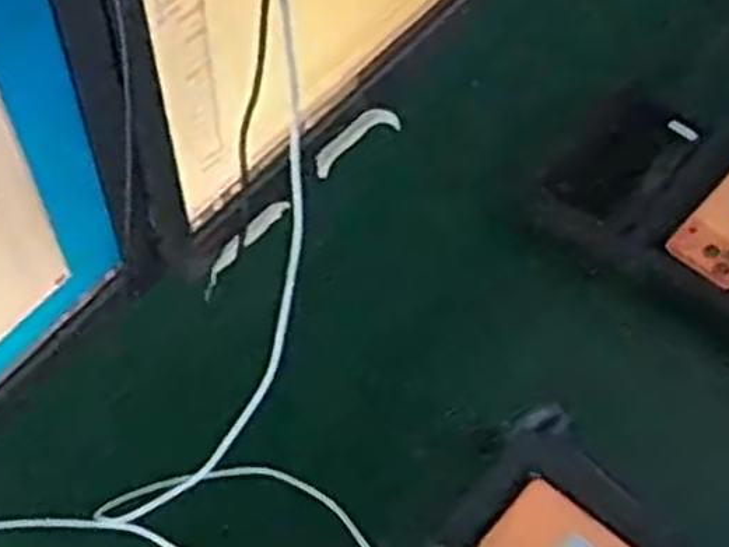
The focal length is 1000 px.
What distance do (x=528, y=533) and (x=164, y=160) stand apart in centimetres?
40.9

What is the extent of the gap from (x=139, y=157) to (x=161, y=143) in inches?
0.43

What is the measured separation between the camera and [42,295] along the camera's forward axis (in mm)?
414

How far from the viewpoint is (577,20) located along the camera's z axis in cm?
104.4

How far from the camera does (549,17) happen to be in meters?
1.04

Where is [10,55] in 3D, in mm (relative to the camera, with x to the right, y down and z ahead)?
(-111, -68, 312)

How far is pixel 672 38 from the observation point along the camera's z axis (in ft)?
3.44

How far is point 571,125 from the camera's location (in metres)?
1.03

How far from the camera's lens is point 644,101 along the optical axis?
1045 millimetres

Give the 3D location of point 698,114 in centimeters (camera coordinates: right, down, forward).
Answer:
(34.0, -16.2, 103.6)

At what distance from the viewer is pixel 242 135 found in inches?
17.86

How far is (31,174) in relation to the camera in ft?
1.17

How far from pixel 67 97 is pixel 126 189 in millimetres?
71

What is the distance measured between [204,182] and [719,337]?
2.003 ft

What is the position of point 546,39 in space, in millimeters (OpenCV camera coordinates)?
(185, -239, 1037)

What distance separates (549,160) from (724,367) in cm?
26.6

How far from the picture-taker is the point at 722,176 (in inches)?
40.25
